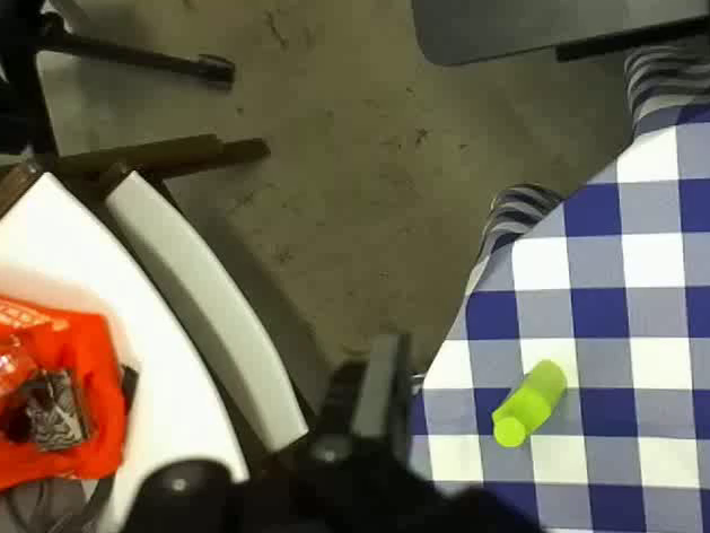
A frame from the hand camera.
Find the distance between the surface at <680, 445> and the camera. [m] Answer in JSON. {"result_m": 0.62}
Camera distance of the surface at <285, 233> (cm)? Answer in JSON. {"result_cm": 162}
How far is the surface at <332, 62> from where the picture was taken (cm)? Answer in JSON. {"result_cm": 153}
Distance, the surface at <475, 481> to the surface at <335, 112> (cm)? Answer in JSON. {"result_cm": 98}
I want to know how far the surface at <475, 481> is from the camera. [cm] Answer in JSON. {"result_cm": 69}
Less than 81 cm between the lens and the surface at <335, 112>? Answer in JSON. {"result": false}
